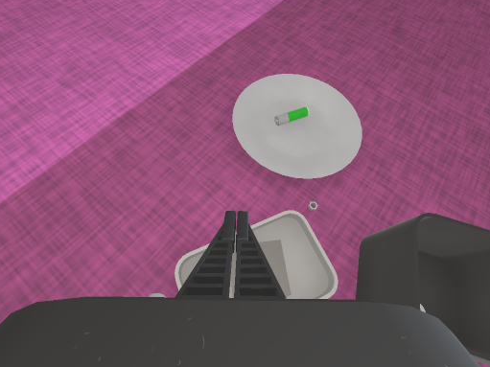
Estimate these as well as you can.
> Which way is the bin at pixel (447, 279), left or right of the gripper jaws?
right
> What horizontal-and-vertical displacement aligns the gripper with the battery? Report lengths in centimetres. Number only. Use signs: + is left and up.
-7.0, 2.5
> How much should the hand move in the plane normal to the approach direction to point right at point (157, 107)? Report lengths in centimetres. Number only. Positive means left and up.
12.4, 3.5
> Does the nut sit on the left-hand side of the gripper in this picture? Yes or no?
No
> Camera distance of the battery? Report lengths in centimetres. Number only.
33.9
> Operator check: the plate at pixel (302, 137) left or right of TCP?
right
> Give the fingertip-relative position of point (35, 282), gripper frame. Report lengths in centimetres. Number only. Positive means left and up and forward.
20.7, -11.7, 6.5
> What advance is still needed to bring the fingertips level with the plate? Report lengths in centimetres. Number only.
21.7
